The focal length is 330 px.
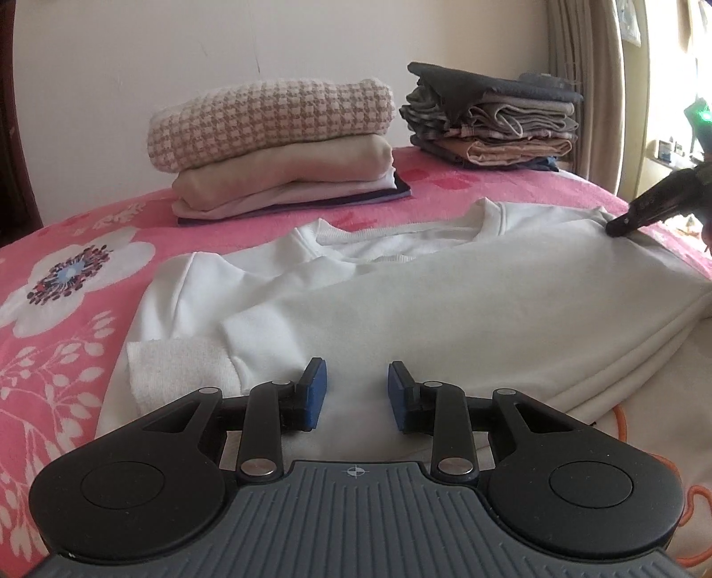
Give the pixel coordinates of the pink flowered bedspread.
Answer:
(67,289)

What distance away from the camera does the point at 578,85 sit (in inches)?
38.72

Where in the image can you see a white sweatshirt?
(445, 307)

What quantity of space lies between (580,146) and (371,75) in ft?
3.081

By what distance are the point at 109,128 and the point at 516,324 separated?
1469 mm

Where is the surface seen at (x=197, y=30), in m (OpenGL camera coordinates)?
(-0.585, 0.966, -0.835)

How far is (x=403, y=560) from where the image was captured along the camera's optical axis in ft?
0.127

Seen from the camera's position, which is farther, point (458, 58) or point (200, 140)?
point (458, 58)

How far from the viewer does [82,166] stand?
962mm

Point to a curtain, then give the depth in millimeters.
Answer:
(592, 89), 925 millimeters

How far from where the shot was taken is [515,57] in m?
1.103

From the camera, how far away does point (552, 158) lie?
1.537 feet

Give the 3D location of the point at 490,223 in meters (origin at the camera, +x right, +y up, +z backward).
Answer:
(0.119, 0.061, -0.277)

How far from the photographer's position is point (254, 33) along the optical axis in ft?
2.967

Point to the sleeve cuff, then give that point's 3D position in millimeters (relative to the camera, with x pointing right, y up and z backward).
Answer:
(178, 360), at (-85, -32, -140)

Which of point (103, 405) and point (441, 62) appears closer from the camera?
point (103, 405)

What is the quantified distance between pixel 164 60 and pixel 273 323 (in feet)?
4.291

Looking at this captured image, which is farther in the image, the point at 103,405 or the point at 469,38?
the point at 469,38

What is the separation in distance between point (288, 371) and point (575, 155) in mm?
1553

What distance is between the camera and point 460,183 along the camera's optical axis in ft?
1.325

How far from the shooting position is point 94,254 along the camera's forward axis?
0.304m
